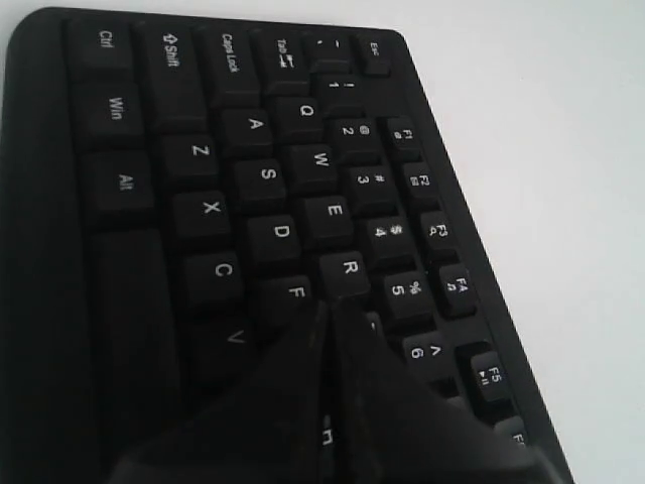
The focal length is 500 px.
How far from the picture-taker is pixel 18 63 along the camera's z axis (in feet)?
0.47

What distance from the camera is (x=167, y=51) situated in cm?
15.6

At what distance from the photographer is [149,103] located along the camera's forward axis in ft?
0.48

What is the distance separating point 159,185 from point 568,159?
19.5 cm

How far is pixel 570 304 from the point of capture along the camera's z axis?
206 mm

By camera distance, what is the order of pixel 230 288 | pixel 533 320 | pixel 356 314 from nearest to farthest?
1. pixel 356 314
2. pixel 230 288
3. pixel 533 320

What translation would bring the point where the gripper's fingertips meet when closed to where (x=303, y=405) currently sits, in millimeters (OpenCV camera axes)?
(-4, -8, -50)

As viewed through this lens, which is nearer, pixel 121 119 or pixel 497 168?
pixel 121 119

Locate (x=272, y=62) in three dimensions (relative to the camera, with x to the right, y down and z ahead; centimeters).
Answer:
(-1.7, -5.4, 16.9)

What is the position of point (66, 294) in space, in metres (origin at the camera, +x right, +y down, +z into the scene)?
(-0.062, 0.018, 0.121)

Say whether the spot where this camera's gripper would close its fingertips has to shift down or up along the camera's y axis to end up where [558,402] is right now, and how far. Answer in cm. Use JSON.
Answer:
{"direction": "down", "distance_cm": 3.3}

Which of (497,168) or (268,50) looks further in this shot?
(497,168)

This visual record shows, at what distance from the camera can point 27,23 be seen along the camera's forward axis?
0.15 m

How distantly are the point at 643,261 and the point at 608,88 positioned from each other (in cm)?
10.4

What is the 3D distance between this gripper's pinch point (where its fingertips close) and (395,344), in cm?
3.0

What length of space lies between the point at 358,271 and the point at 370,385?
0.236 feet

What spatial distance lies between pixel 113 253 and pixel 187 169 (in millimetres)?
31

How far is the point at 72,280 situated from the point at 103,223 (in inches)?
0.64

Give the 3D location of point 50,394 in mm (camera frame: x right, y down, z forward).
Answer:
(-61, 39, 112)

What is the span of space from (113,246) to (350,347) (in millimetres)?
71

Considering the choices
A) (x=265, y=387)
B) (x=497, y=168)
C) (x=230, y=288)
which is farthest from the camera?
(x=497, y=168)

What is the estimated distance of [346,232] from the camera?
0.497 ft

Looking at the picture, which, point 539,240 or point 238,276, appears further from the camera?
point 539,240

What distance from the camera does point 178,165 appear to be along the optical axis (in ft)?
0.46

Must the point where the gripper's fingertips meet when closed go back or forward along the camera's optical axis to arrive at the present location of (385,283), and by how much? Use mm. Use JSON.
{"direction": "forward", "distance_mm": 29}

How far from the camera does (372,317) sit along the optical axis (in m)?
0.14

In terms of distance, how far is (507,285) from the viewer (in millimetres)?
197
